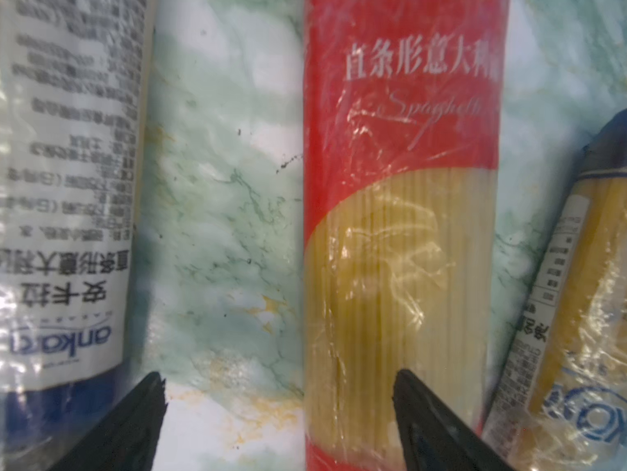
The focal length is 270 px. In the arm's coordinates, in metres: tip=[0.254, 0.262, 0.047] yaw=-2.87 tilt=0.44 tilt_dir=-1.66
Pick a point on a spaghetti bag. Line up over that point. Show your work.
Spaghetti bag: pixel (405, 51)
Spot straight below the gripper: (261, 338)
Error right in the picture ~ 0.046 m
Error up in the picture ~ 0.106 m
Picture right, in the arm's axes = (cos(yaw), sin(yaw)) = (cos(-2.87), sin(-2.87)) = (-0.963, -0.268)
Picture up, in the arm's axes = (-sin(yaw), cos(yaw)) = (0.268, -0.963)
Move = error right * picture right + error up * picture up = 0.046 * (-0.963, -0.268) + 0.106 * (0.268, -0.963) = (-0.016, -0.114) m
Goal = tip + move = (0.254, 0.262) + (-0.016, -0.114) = (0.238, 0.148) m
Distance to move = sqrt((-0.016)**2 + (-0.114)**2) = 0.115 m
Lined up before moving (within 0.02 m)? 0.115 >= 0.02, so no
